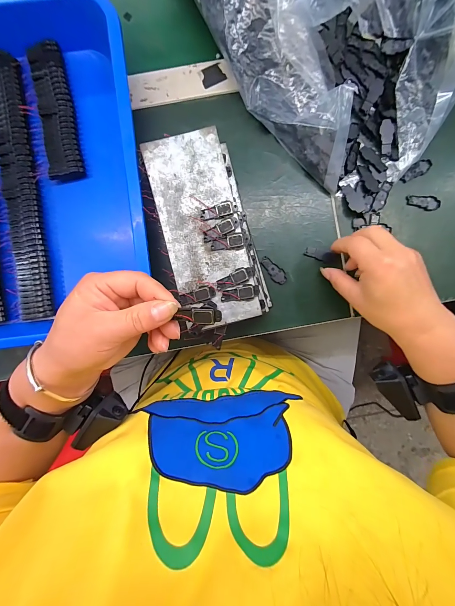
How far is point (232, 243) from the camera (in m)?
0.270
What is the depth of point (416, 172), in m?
0.319
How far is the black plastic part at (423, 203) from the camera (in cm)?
32.1
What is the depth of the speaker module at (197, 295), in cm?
27.5
